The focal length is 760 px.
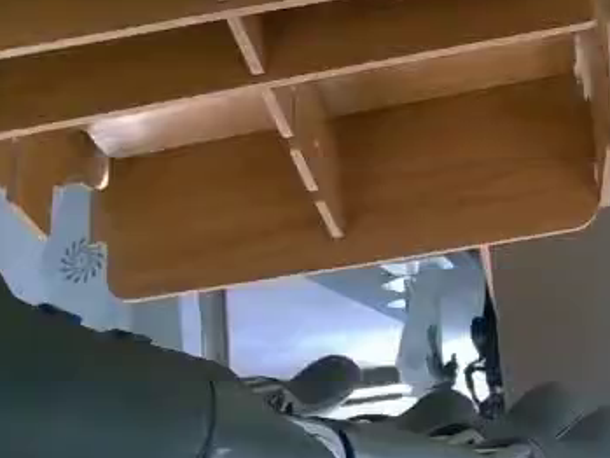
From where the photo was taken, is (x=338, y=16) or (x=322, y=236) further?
(x=322, y=236)

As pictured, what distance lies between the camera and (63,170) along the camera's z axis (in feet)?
1.027

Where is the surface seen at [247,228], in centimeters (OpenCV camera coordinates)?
(-2.1, 0.0, 30.5)

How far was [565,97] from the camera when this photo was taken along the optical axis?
27.7cm

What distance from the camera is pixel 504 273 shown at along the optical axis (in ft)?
1.316

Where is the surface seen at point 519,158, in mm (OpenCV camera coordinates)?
(81, -27, 277)

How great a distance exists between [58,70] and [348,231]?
0.113 m

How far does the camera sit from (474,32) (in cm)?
21.5

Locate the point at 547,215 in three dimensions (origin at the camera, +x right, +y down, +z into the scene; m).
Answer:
(0.089, -0.005, 0.267)

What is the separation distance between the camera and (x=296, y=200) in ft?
0.988

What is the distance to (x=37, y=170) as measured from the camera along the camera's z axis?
0.294 meters

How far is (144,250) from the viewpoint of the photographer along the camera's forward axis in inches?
12.45

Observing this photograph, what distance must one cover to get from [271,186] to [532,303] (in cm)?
16.7

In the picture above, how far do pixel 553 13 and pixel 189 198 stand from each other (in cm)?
16.6

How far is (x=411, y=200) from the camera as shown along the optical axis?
0.286 metres

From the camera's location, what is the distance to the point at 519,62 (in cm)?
27.3

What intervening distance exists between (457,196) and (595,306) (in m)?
0.144

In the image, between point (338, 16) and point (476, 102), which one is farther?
point (476, 102)

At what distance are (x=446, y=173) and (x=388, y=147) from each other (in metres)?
0.026

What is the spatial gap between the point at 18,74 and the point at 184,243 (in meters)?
0.087
